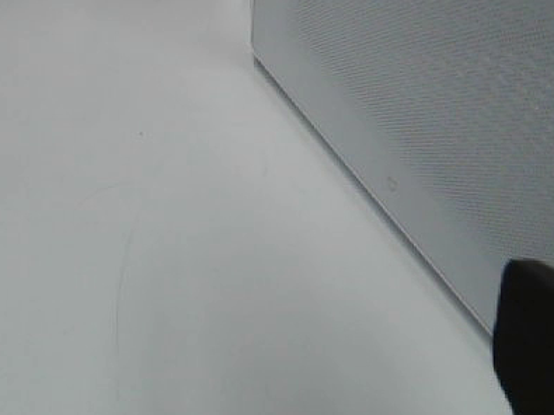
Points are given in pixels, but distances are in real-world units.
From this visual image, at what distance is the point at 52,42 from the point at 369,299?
0.327 m

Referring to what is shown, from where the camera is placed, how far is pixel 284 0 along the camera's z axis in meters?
0.464

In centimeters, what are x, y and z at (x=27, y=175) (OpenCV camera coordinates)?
(-16.8, -2.1, 45.7)

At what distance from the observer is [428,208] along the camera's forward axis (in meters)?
0.410

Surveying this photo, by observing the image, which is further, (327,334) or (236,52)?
(236,52)

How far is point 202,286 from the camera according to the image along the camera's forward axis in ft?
1.358

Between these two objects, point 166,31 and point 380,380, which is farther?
point 166,31

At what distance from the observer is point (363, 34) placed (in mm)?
398

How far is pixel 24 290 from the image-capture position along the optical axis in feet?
1.323

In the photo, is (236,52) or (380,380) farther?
(236,52)

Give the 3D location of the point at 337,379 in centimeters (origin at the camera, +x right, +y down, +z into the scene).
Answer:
(3.2, 9.3, 38.5)

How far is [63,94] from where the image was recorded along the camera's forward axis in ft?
1.669

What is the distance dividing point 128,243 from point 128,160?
0.070m

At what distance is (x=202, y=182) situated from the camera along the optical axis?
464mm

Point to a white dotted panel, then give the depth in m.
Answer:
(456, 100), 0.350 m

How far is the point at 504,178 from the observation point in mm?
341

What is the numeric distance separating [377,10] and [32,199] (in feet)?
0.812

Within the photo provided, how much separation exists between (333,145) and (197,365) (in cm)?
18.5
